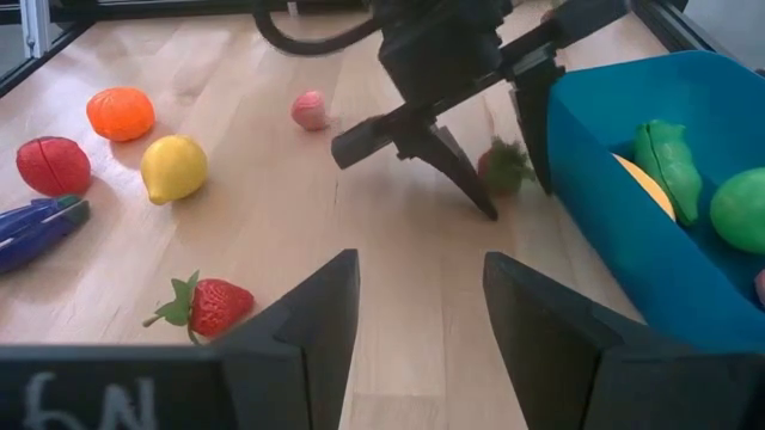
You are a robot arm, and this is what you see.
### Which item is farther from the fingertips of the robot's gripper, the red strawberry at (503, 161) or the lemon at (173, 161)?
the lemon

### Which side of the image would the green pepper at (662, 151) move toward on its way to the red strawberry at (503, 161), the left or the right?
left

